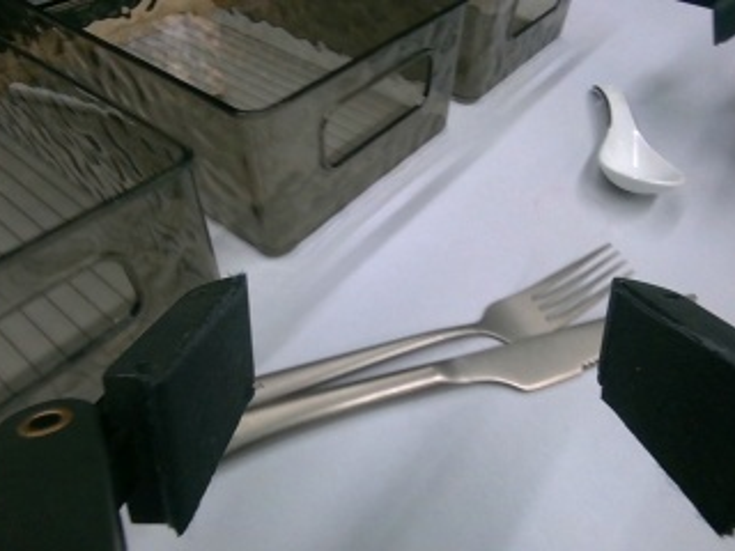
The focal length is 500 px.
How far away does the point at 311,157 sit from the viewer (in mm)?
212

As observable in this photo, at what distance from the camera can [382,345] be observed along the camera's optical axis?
20.0 cm

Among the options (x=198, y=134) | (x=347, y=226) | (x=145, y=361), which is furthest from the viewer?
(x=347, y=226)

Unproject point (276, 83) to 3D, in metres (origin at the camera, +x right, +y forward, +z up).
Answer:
(-0.061, 0.334, 0.129)

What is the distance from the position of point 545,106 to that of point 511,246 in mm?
137

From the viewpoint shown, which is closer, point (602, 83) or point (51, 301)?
point (51, 301)

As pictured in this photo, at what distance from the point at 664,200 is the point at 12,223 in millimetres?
335

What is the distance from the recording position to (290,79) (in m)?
0.339

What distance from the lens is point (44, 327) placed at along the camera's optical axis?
20.5 centimetres

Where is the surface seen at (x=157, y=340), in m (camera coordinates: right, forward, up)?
(-0.031, 0.074, -0.010)

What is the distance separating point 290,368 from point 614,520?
12.4cm

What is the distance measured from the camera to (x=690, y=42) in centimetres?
39.0

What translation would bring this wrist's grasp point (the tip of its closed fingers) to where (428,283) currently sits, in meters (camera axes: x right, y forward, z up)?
(0.014, 0.113, 0.003)

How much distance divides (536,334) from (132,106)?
0.205m

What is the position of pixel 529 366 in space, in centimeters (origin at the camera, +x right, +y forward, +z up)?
(6.4, 19.5, -3.6)

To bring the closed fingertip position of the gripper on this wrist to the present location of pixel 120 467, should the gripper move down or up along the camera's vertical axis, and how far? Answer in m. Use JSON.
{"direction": "down", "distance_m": 0.019}

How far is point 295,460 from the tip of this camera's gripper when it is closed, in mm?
92

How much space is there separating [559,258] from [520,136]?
3.96 inches

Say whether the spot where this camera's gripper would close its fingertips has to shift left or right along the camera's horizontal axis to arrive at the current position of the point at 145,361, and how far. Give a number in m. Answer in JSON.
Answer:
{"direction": "left", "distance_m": 0.044}

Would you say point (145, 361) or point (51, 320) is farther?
point (51, 320)

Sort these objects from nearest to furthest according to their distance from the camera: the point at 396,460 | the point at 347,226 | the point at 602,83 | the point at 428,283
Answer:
the point at 396,460
the point at 428,283
the point at 347,226
the point at 602,83

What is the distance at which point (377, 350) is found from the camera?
0.651 feet

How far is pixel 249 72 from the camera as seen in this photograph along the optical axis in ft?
1.127

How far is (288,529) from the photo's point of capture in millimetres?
158

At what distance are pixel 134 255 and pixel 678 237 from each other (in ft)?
0.814

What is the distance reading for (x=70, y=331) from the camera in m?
0.203
